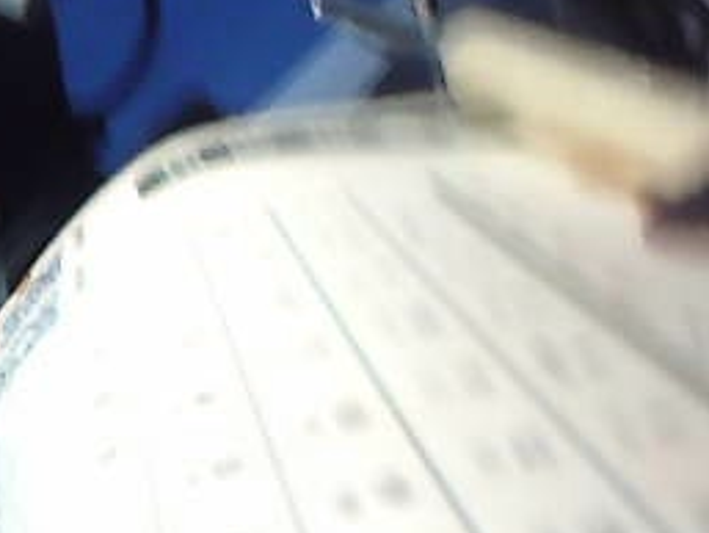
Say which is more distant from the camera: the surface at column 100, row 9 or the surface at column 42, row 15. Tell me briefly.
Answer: It would be the surface at column 100, row 9.
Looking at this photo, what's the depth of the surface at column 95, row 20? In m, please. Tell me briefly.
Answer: The surface at column 95, row 20 sits about 0.510 metres away.
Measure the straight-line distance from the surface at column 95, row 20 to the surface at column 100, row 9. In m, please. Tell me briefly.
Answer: 0.005 metres
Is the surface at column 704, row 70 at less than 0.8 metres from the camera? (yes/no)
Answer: yes
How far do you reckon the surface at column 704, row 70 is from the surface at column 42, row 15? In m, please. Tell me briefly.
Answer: 0.244 metres or so.
